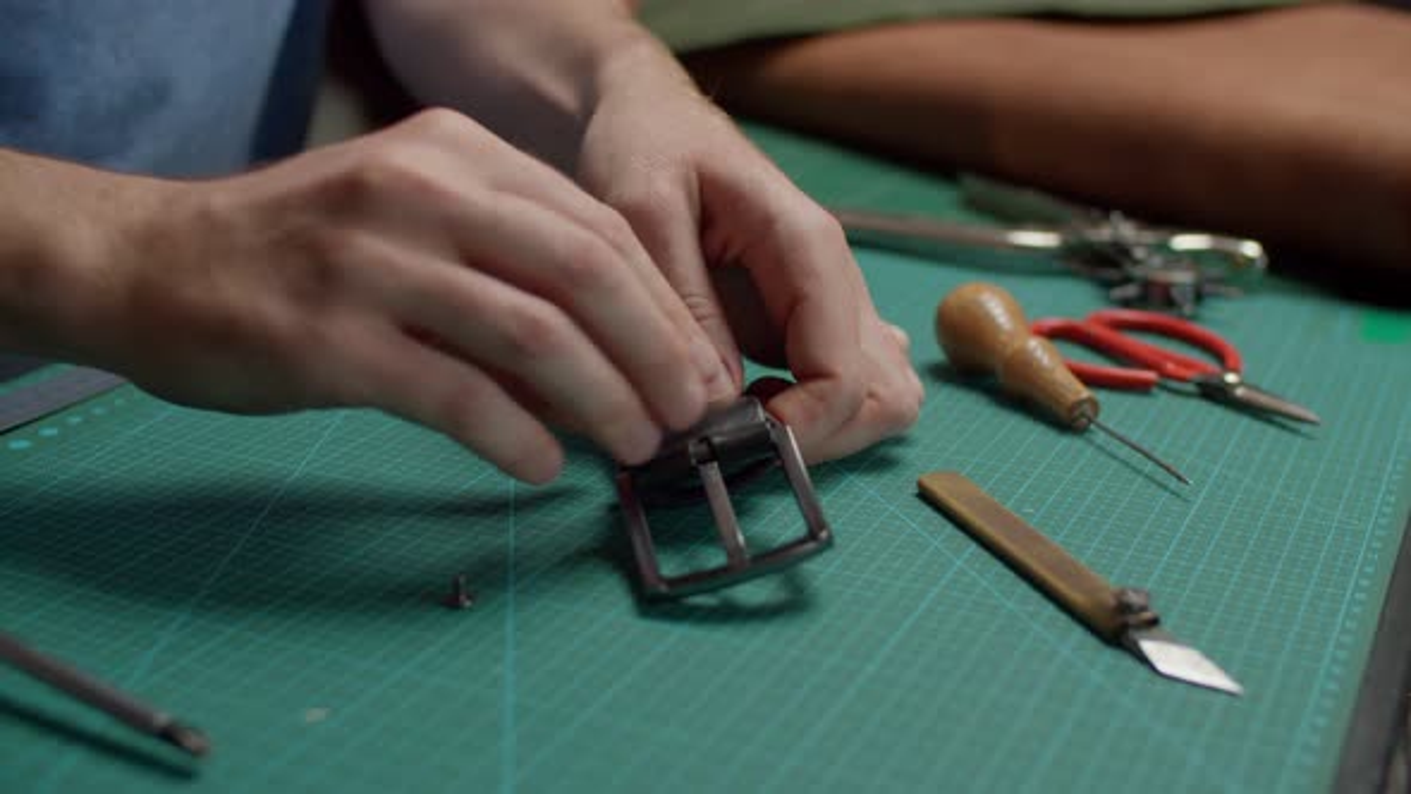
69 centimeters — is the wooden handle tool at pixel <1072, 582> closer than that to the camera? True or false?

True

Is it the scissors or point <984, 553> that's farther from the camera?

The scissors is the more distant one.

how far between the scissors at pixel <1165, 359> and the metal belt buckle at pixel <706, 479>
Measure in centimeters.

Around 20.4 centimeters, point to point.

What distance is the metal belt buckle from the camera at, in centimeters?

About 48.2 centimeters.

